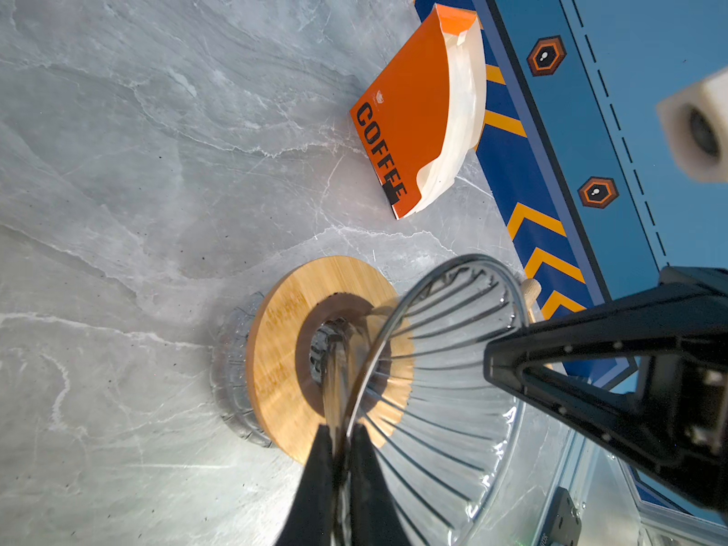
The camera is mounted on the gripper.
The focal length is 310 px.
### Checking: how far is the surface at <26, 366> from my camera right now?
About 15.7 centimetres from the camera.

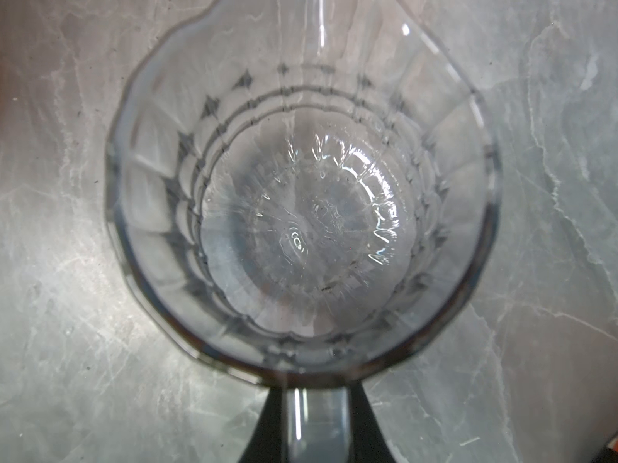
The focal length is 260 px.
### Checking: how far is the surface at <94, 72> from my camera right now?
About 14.9 centimetres from the camera.

